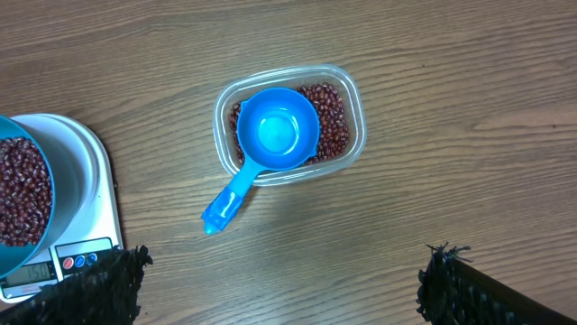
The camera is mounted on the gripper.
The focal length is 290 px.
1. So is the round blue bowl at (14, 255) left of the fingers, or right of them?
Left.
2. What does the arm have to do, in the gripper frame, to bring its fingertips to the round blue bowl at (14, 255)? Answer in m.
0.301 m to the left, 0.158 m down, 0.174 m forward.
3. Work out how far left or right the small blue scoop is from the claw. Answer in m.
0.012 m to the left.
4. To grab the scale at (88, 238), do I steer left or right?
Left.
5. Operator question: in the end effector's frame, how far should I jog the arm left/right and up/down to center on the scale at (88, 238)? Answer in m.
0.242 m to the left, 0.162 m down.
